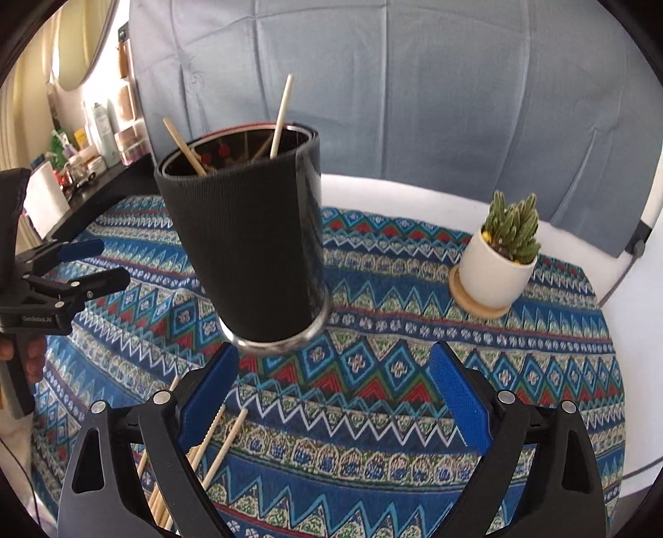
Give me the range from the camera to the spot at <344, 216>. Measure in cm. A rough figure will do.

35 centimeters.

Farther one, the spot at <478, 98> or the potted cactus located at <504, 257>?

The spot at <478, 98>.

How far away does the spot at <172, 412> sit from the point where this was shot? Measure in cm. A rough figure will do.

6 centimeters.

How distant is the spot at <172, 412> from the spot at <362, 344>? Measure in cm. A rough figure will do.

18 centimeters.

